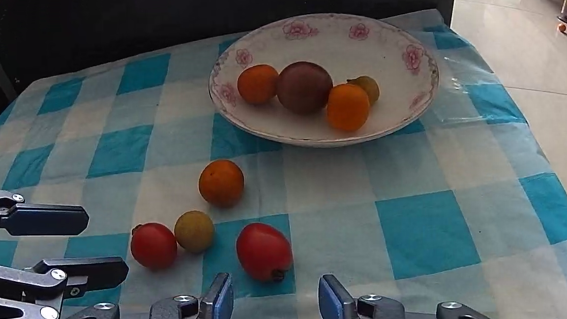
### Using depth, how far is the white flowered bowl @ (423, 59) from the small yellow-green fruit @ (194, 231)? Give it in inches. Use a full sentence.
The estimated distance from the small yellow-green fruit @ (194, 231) to the white flowered bowl @ (423, 59) is 8.9 in.

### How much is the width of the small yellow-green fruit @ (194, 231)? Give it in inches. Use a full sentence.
To fit around the small yellow-green fruit @ (194, 231), the fingers should spread 1.0 in.

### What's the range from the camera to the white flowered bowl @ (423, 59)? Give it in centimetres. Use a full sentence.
The camera is separated from the white flowered bowl @ (423, 59) by 27.2 cm.

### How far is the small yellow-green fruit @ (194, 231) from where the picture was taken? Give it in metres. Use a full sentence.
The small yellow-green fruit @ (194, 231) lies at roughly 0.217 m from the camera.

